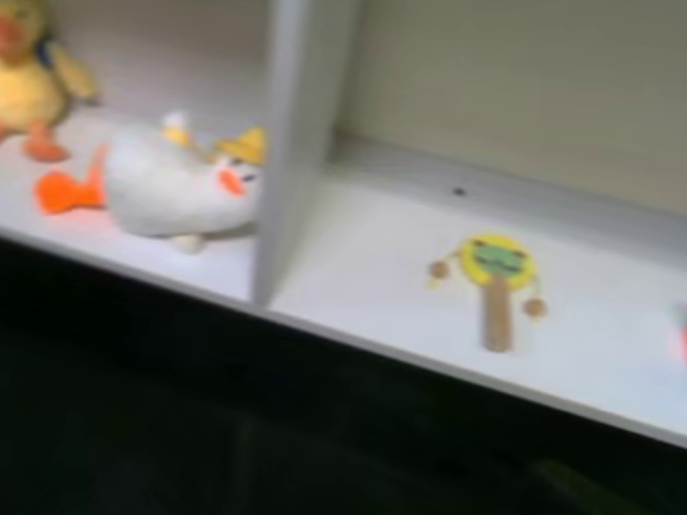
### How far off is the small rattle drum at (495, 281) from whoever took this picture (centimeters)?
44.8

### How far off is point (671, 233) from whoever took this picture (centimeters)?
51.6

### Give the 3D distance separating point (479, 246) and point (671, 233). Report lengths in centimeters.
16.0

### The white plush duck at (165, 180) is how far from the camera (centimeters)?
38.2

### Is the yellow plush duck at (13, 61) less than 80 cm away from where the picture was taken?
Yep.

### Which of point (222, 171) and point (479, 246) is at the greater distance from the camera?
point (479, 246)

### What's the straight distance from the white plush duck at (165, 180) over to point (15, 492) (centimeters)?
23.8

